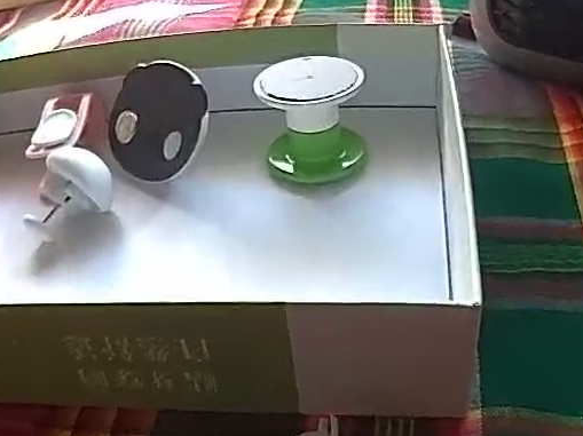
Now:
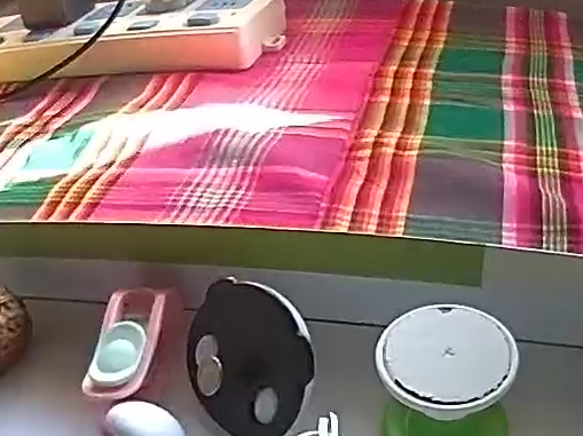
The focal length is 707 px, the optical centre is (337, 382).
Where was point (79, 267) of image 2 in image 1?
[17, 97]
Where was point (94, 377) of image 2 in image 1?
[36, 143]
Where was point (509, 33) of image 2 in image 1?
out of view
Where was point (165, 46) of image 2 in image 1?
out of view
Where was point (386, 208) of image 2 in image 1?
hidden
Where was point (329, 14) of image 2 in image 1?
out of view
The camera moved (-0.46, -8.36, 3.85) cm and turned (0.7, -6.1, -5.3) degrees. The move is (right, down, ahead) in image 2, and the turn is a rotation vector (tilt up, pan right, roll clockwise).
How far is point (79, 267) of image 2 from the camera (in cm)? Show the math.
Match in image 1: (17, 97)
Lens distortion: too large to triangulate
Depth by eye ≈ 22.2 cm
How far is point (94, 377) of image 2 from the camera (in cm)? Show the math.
Match in image 1: (36, 143)
Lens distortion: too large to triangulate
Depth by eye ≈ 18.1 cm
